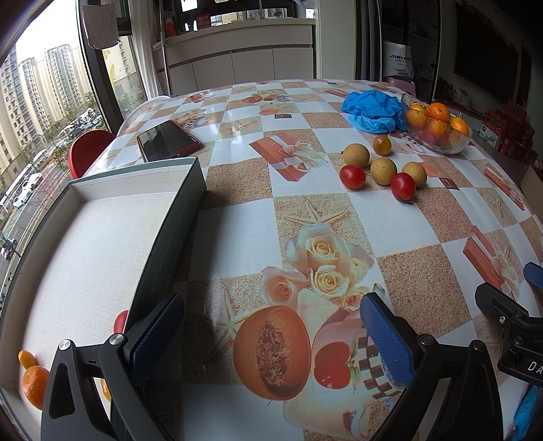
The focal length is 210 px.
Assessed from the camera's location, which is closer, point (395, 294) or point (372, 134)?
point (395, 294)

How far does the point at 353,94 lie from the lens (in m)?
0.30

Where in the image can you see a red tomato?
(120,322)

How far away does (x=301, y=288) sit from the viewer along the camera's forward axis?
0.396 feet

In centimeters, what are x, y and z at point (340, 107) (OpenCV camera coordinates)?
(12.3, -20.5, 33.1)

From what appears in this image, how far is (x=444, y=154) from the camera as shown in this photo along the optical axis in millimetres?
226

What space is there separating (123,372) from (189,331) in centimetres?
6.5

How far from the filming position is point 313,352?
0.311 feet

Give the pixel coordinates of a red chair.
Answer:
(89, 152)

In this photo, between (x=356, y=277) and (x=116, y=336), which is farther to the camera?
(x=356, y=277)

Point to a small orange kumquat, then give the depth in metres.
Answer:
(381, 145), 0.205 metres

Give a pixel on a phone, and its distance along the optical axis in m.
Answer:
(167, 140), 0.267 m

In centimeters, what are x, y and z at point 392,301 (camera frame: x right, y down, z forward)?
(7.4, 4.8, 10.8)

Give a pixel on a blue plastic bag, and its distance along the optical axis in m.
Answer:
[373,109], 0.253 m

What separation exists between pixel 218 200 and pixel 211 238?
0.133 feet

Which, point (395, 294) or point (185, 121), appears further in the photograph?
point (185, 121)

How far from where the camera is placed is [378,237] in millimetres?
141

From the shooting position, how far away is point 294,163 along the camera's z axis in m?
0.21

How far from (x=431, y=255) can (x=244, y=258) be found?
0.14 m

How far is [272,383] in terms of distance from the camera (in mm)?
85

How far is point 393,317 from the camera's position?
0.251ft

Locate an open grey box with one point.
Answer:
(179, 218)

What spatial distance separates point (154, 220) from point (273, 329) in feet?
0.44
